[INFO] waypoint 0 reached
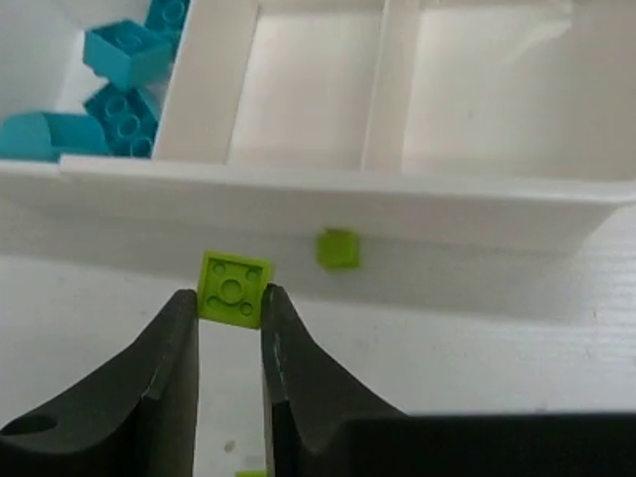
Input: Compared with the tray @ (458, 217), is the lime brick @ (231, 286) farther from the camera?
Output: No.
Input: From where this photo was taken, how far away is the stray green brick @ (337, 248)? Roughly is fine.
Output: 0.27 metres.
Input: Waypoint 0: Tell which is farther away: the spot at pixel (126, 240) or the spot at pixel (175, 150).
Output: The spot at pixel (126, 240).
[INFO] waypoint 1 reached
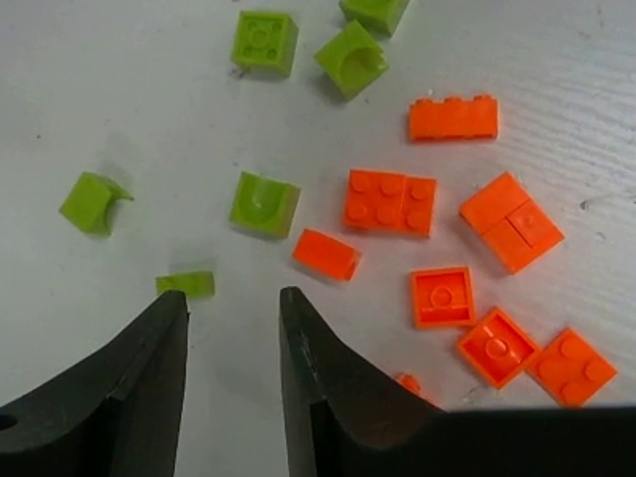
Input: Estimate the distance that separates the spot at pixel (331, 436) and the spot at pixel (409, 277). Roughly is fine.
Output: 0.12 metres.
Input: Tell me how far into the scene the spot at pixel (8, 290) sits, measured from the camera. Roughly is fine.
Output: 0.22 metres.
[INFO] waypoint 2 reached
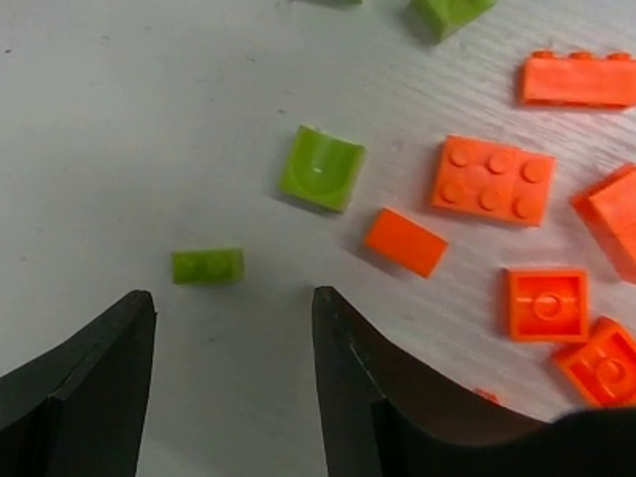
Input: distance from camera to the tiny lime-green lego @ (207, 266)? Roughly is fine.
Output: 0.15 metres.
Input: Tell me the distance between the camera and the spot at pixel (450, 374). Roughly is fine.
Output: 0.15 metres.
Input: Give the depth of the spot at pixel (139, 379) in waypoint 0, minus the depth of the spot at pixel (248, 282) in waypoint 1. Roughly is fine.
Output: -0.11 metres.
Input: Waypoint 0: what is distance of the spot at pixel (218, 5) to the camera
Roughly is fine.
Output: 0.29 metres.
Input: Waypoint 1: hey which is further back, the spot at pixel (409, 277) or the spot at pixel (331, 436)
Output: The spot at pixel (409, 277).
